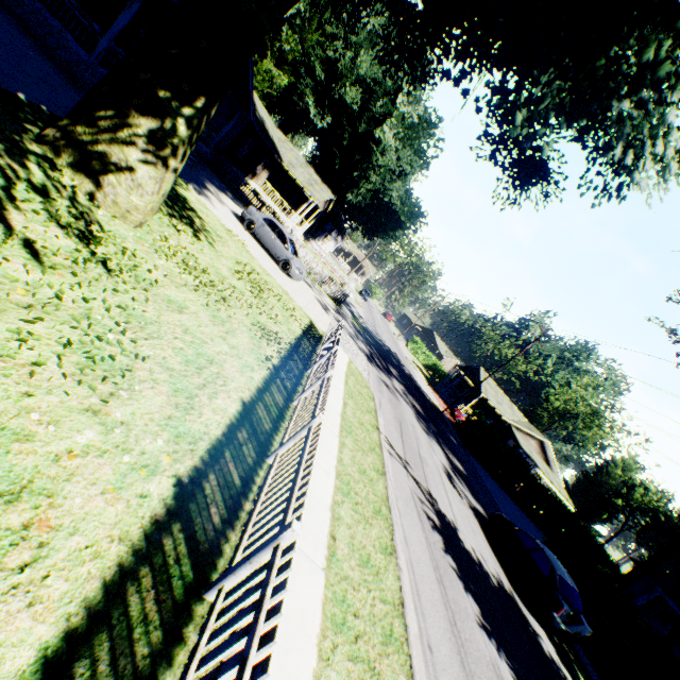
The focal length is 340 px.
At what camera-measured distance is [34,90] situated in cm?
924

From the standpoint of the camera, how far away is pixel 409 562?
24.7 feet

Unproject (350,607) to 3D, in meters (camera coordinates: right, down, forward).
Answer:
(0.15, 3.89, 4.95)

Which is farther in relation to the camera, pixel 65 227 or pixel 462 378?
pixel 462 378

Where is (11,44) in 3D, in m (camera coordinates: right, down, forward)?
(-9.97, -8.98, 10.31)

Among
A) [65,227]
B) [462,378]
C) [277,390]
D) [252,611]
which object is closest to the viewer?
[252,611]

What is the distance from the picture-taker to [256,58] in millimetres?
33812

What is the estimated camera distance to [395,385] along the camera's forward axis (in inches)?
909

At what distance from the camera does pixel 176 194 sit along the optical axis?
519 inches

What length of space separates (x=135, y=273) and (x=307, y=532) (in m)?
5.82

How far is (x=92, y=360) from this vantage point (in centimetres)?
450

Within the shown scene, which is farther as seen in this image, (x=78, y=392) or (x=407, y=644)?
(x=407, y=644)

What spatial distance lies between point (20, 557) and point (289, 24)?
1779 inches

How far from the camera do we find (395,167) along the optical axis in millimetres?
38250

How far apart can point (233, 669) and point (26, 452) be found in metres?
2.64

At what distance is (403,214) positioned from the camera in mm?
39281

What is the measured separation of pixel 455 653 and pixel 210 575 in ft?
18.4

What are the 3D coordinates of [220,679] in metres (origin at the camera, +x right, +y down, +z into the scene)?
(-0.87, 2.48, 2.48)

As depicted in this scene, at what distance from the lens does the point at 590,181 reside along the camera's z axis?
18250 millimetres

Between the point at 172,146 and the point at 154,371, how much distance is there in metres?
5.79

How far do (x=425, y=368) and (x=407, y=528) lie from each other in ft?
194

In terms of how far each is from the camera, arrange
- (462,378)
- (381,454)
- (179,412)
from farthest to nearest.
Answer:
(462,378)
(381,454)
(179,412)

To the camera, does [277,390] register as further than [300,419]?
Yes
